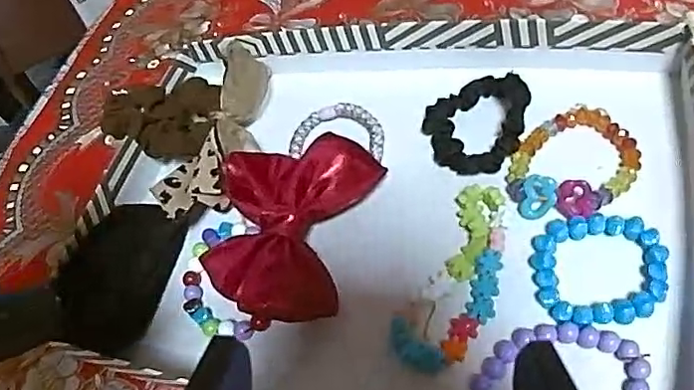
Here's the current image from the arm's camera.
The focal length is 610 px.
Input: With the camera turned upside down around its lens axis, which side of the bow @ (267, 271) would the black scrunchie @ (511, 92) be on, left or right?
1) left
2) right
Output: 1
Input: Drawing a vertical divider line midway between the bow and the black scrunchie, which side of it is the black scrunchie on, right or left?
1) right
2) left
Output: 1
